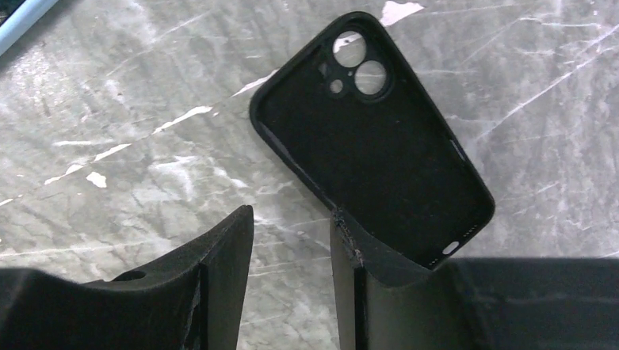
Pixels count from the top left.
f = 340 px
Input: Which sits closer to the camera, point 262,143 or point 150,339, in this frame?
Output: Point 150,339
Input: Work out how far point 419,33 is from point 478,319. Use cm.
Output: Approximately 16.9cm
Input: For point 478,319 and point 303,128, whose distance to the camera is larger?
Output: Point 303,128
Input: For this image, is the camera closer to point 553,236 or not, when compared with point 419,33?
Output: No
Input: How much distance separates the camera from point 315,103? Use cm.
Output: Approximately 16.8cm
